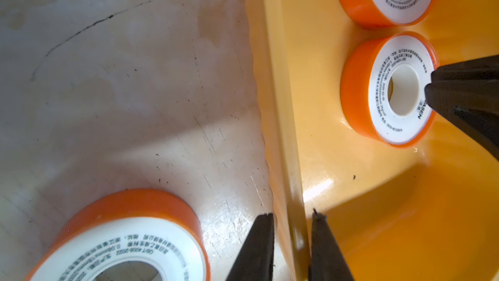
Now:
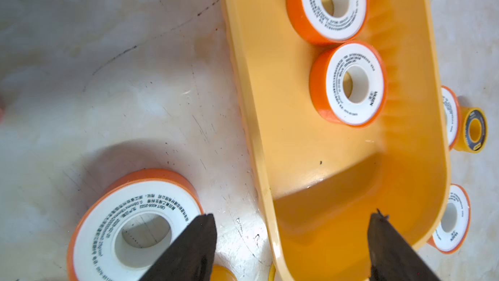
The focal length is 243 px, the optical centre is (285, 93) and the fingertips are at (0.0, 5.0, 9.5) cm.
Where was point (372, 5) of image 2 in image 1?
out of view
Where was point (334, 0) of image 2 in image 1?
out of view
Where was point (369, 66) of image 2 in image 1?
[420, 67]
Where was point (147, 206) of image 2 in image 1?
[128, 251]
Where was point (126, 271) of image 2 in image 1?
out of view
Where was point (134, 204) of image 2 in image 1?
[108, 250]
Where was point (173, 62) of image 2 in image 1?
[167, 42]
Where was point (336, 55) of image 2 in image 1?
[384, 49]
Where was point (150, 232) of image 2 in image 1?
[136, 271]
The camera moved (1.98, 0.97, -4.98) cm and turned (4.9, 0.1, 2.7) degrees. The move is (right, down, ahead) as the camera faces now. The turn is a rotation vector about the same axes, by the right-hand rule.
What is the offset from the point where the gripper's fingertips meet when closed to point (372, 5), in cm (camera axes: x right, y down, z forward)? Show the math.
In image 1: out of view, so can't triangulate
Depth ≈ 22.8 cm
Right of the camera ≈ 8.2 cm
Down from the camera ≈ -7.7 cm
Offset = (right, down, depth) - fingertips = (8.2, -7.7, 22.8) - (0.0, 5.0, 9.5) = (8.2, -12.7, 13.3) cm
Would closing now pinch that exact spot? no
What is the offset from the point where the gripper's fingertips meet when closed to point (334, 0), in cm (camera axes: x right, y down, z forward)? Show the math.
In image 1: out of view, so can't triangulate
Depth ≈ 21.7 cm
Right of the camera ≈ 4.4 cm
Down from the camera ≈ -7.8 cm
Offset = (right, down, depth) - fingertips = (4.4, -7.8, 21.7) - (0.0, 5.0, 9.5) = (4.4, -12.8, 12.2) cm
Would closing now pinch that exact spot? no
